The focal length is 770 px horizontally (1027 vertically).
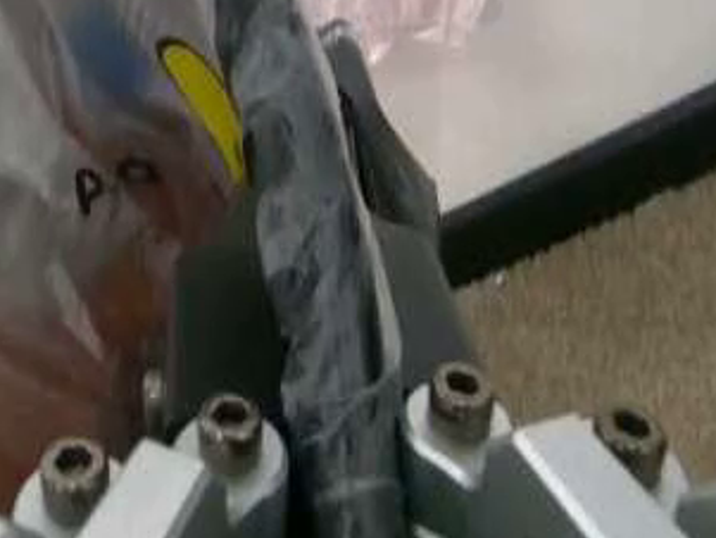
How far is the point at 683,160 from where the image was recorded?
0.523 metres

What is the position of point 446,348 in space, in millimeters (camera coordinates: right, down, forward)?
(10, 7, 99)

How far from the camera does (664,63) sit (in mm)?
487

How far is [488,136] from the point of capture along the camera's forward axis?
0.497m

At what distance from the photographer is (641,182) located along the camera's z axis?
526 millimetres

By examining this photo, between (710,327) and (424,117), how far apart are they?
18.0cm

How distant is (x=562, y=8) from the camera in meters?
0.455

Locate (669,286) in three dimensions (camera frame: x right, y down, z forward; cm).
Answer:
(18.0, 0.7, 50.4)

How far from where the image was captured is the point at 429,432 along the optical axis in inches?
3.56

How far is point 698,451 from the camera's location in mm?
450

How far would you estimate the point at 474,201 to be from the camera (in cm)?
52.4

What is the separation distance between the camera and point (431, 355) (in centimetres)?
9.8

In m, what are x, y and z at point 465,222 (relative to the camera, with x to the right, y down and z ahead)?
(0.067, -0.023, 0.529)

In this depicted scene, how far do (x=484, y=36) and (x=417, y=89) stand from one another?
0.140ft

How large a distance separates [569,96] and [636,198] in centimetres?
7.9
